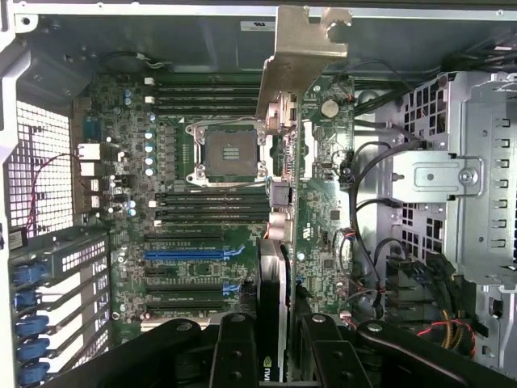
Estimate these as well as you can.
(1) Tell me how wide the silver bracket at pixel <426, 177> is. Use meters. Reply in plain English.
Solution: The real-world width of the silver bracket at pixel <426, 177> is close to 0.048 m.
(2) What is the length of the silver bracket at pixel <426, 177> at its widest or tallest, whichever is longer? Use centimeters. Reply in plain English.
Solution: Physically, the silver bracket at pixel <426, 177> is about 8.7 cm in length.
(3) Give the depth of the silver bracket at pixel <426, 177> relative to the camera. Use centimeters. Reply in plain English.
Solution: Seen from the camera, the silver bracket at pixel <426, 177> lies at a depth of 29.5 cm.
